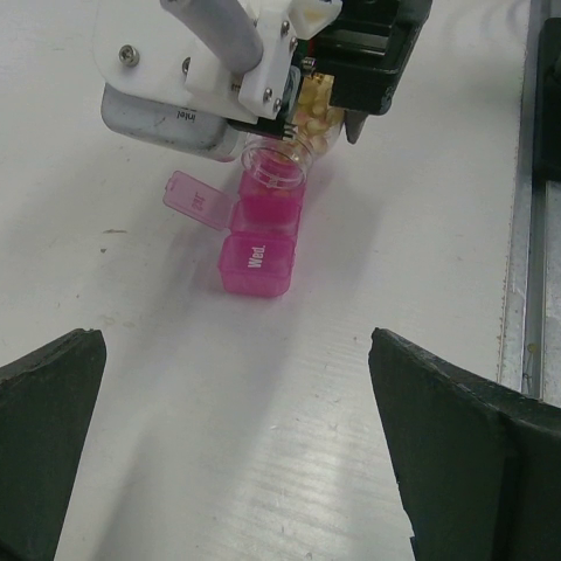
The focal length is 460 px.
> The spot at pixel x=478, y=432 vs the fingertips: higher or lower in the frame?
Lower.
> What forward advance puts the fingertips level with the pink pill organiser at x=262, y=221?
115 millimetres.
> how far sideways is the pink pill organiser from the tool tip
Right 15 millimetres.
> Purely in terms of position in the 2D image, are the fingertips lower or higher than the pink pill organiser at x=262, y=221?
Lower.
